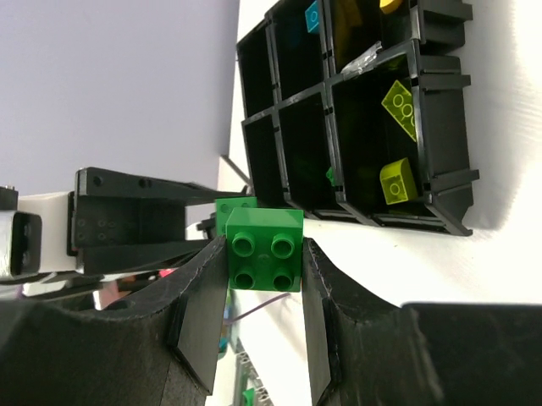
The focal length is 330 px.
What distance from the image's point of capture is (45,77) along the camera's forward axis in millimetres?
649

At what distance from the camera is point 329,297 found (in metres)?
0.079

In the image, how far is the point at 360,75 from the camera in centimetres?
32.7

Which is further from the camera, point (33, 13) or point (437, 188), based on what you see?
point (33, 13)

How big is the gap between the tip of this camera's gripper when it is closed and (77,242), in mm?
169

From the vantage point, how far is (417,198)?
38.3 centimetres

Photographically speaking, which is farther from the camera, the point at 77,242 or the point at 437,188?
the point at 437,188

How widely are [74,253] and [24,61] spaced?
1.919 feet

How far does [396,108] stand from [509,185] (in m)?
0.135

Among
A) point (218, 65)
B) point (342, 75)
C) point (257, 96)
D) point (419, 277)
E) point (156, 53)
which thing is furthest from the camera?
point (218, 65)

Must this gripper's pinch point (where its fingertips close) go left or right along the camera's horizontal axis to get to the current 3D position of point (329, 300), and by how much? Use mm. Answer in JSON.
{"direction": "right", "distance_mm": 17}

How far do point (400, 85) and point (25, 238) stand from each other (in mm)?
356

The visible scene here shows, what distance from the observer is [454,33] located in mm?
304

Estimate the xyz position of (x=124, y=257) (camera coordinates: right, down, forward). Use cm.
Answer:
(-11.7, 4.3, 25.1)

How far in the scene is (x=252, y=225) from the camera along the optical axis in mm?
147

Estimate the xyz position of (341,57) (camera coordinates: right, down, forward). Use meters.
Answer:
(0.071, -0.160, 0.367)

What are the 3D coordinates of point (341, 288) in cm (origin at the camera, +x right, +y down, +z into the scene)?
(1.7, 2.3, 8.7)

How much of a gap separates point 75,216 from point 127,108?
0.587 m

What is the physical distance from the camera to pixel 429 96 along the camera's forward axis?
0.932 ft

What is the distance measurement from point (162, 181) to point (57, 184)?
623 mm

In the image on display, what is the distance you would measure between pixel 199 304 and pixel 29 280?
226 mm

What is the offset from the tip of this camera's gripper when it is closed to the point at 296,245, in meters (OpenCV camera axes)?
(0.014, 0.001, -0.003)

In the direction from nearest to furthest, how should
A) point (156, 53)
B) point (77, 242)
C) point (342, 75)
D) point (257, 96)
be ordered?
1. point (77, 242)
2. point (342, 75)
3. point (257, 96)
4. point (156, 53)

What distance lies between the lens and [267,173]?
1.969ft

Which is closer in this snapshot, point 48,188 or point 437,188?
point 437,188

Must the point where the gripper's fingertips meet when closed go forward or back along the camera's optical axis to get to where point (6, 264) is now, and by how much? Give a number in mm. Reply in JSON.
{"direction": "forward", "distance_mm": 48}

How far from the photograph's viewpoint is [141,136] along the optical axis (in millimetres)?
795
